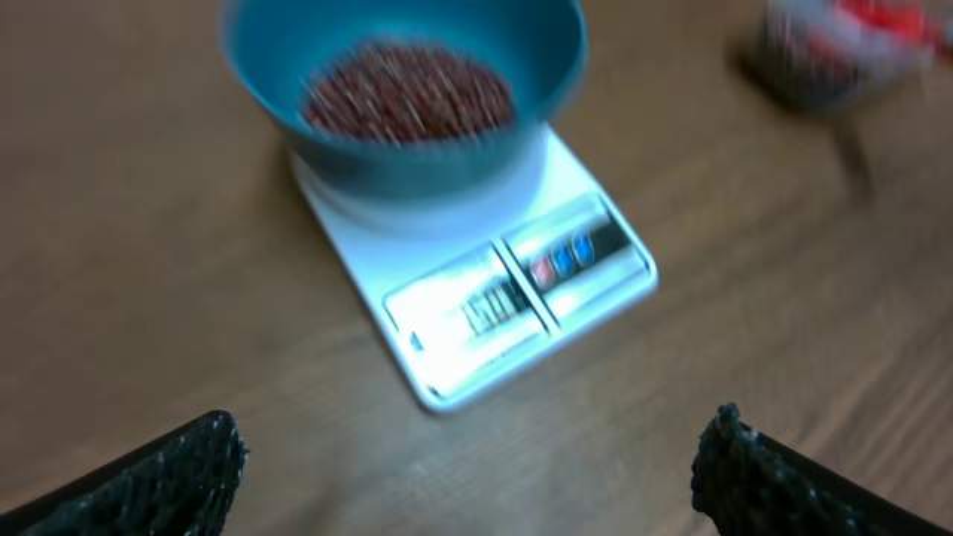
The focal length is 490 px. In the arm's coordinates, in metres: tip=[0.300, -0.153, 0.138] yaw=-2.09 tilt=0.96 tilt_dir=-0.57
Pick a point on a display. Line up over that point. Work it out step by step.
Display: at (484, 304)
Where the gripper would land: (450, 494)
Gap right in the picture ≈ 0.013 m
Gap up in the picture ≈ 0.089 m
Picture right, in the arm's axes = (cos(yaw), sin(yaw)) = (cos(-2.09), sin(-2.09)) = (-0.496, -0.868)
Picture up, in the arm's axes = (-sin(yaw), cos(yaw)) = (0.868, -0.496)
Move = gap right × picture right + gap up × picture up = 0.013 × (-0.496, -0.868) + 0.089 × (0.868, -0.496) = (0.071, -0.055) m
Goal = tip + move = (0.300, -0.153) + (0.071, -0.055) = (0.371, -0.208) m
Distance to move = √(0.071² + (-0.055)²) = 0.090 m
Lined up already (within 0.02 m)? 0.090 ≥ 0.02, so no
